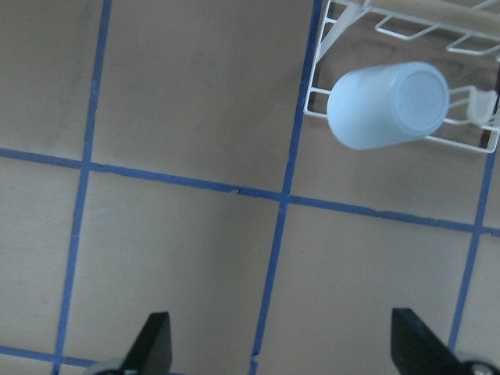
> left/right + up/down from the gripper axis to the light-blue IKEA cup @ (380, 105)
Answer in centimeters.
right 8.6 centimeters, up 10.6 centimeters
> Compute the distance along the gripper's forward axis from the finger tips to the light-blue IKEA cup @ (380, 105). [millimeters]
129 millimeters
